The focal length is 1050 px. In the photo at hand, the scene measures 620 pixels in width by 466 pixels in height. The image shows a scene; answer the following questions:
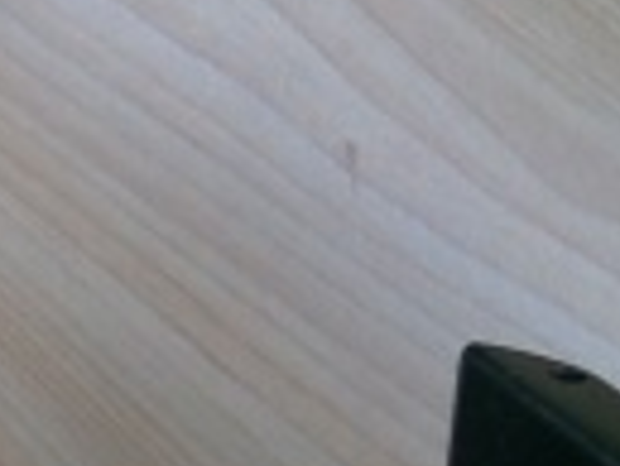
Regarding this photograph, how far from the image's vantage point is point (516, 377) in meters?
0.099

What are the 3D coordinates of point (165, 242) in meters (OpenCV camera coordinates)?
(-0.027, 0.002, 0.197)

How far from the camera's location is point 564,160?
21.7 cm

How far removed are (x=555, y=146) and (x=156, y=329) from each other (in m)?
0.084

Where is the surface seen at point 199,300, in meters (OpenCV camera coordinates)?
(-0.021, 0.013, 0.196)

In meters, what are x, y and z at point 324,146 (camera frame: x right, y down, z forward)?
(0.002, -0.016, 0.208)

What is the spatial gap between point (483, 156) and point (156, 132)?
62 millimetres

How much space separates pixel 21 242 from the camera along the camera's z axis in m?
0.191

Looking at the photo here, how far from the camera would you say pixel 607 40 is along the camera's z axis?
226 millimetres

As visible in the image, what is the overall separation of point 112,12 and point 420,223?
72mm

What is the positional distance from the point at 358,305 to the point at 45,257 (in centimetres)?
5.9

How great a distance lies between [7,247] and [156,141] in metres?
0.035

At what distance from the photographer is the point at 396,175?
0.688 ft

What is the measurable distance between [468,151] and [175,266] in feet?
0.198

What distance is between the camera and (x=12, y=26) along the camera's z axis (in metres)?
0.202

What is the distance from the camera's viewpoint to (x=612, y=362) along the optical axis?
0.209 metres

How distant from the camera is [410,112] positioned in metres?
0.214

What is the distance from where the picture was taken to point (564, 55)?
0.223 m
